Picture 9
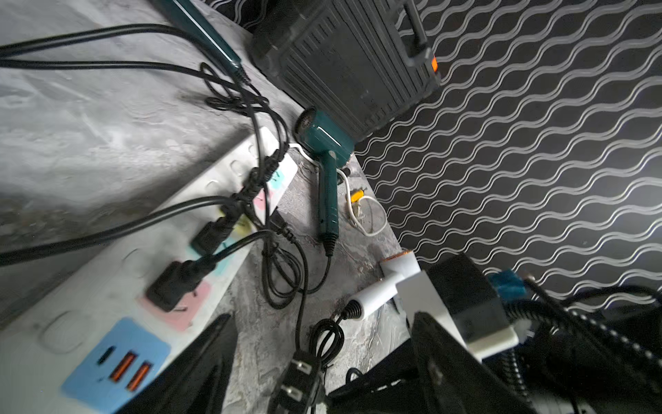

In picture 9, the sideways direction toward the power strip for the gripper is left.
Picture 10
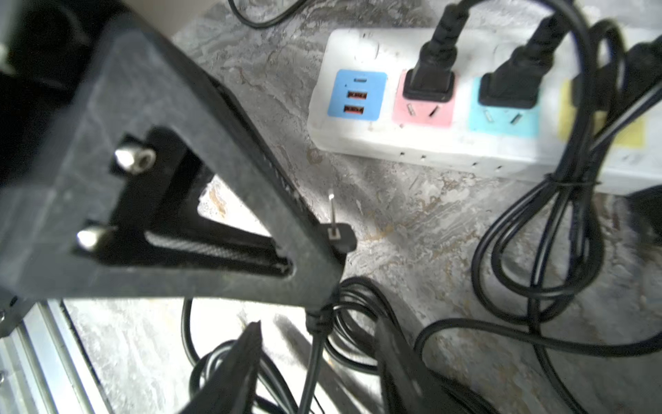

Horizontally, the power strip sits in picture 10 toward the right.
